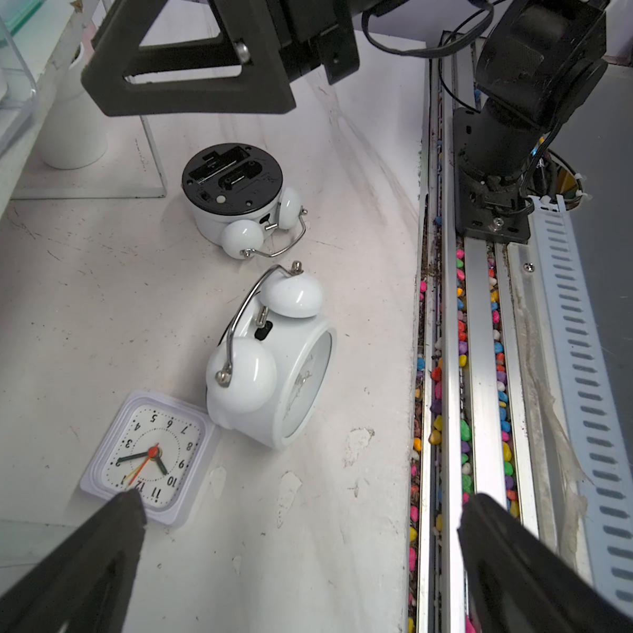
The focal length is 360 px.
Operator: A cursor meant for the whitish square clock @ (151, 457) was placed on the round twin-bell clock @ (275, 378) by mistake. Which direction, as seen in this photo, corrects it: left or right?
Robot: left
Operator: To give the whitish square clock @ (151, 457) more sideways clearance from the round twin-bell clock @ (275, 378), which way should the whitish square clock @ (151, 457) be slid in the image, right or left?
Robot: left
